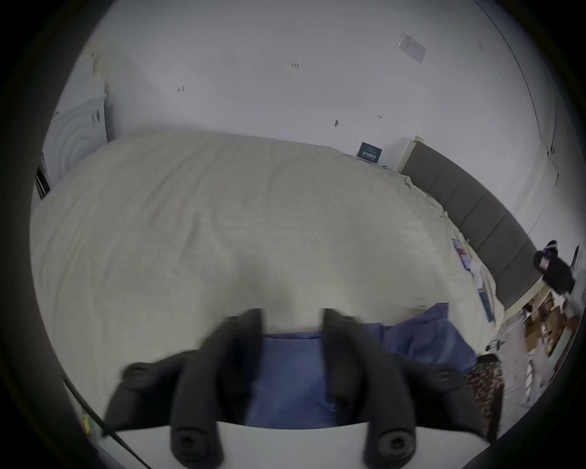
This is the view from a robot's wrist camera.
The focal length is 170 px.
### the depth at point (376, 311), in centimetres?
27.2 cm

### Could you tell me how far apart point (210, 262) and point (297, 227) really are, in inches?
7.6 in

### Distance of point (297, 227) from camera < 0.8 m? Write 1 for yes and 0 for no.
1

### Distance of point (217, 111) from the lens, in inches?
30.9 in

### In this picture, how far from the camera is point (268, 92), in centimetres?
75.0 cm

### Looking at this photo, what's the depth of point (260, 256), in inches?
11.8 in

